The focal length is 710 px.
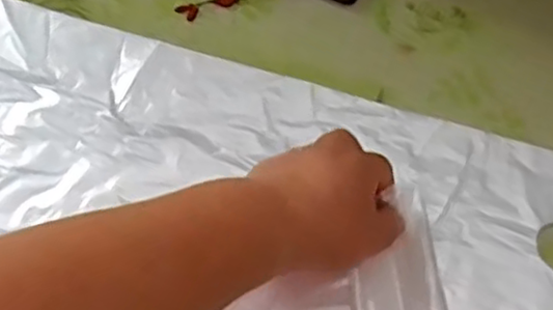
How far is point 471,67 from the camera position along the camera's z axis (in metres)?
0.58

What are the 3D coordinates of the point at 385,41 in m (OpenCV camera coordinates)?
(0.092, -0.096, 0.588)

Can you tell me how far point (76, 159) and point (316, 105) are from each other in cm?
17.5

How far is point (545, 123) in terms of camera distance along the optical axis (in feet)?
1.77

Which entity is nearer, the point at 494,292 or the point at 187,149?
the point at 494,292

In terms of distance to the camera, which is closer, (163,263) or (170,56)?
(163,263)

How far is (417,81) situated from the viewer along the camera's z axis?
565 millimetres

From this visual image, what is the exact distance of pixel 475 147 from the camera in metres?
0.52

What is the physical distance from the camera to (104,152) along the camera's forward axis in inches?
20.05

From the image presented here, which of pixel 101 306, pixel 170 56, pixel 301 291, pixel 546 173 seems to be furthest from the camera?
pixel 170 56

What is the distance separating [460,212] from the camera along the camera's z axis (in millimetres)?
487

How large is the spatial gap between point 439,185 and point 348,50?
0.14 m

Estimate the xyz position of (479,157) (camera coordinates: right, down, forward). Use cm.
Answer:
(15.0, 0.2, 51.3)

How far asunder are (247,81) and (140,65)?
0.08m

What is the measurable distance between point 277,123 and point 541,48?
249 mm

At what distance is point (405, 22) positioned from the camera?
0.61 meters

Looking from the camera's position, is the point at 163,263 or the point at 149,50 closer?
the point at 163,263

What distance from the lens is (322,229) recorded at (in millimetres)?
379

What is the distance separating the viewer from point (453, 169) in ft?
1.66

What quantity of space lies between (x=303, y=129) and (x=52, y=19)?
0.763 ft

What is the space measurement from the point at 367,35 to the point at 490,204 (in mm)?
184

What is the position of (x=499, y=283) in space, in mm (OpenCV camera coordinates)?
(145, 83, 457)

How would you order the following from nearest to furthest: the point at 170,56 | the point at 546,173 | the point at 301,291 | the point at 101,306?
the point at 101,306 → the point at 301,291 → the point at 546,173 → the point at 170,56
